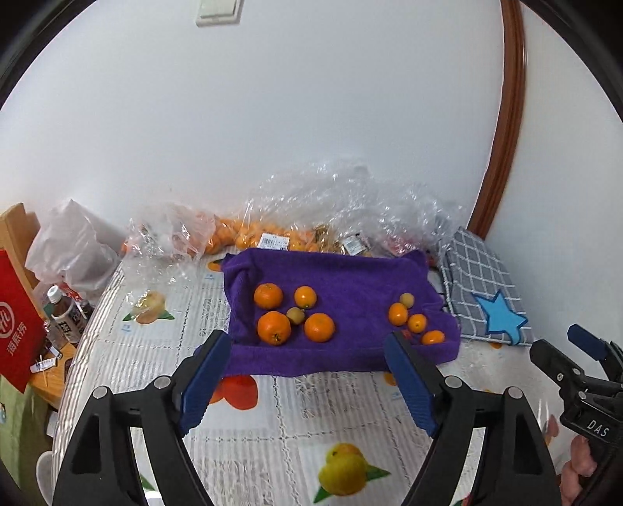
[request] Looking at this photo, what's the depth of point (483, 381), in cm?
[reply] 27.5 cm, roughly.
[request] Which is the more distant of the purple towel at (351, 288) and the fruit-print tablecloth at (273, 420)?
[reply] It's the purple towel.
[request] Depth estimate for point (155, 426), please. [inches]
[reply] 2.0 in.
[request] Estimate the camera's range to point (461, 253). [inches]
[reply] Somewhere near 18.6 in.
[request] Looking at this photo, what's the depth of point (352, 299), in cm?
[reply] Maybe 38.6 cm.
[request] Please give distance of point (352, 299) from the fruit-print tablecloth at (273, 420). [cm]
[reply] Just about 23.0 cm.
